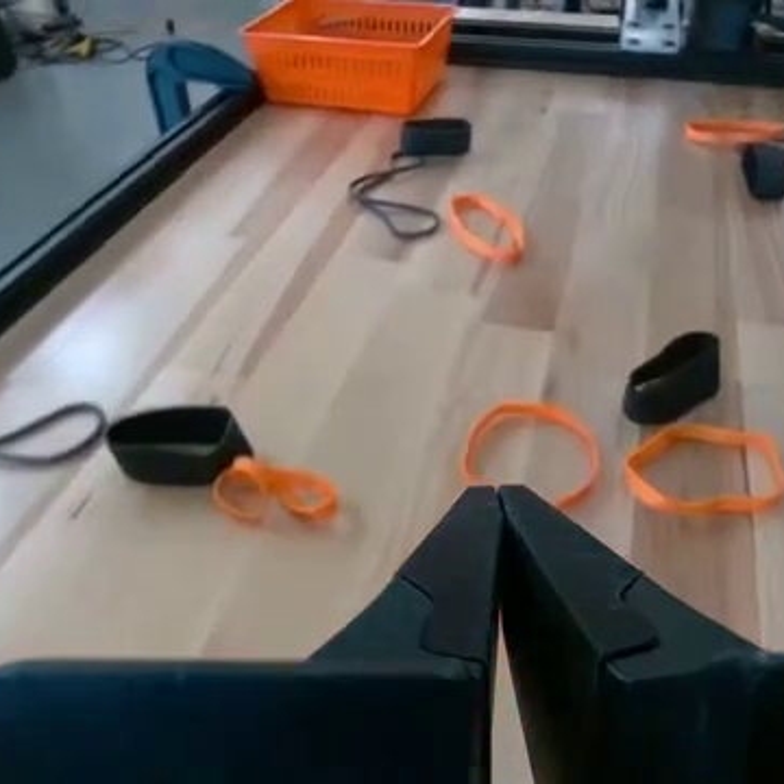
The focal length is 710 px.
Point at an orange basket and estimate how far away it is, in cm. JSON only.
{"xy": [349, 55], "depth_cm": 53.0}
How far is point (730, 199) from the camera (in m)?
0.449
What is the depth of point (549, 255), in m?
0.405
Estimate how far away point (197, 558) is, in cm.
25.8
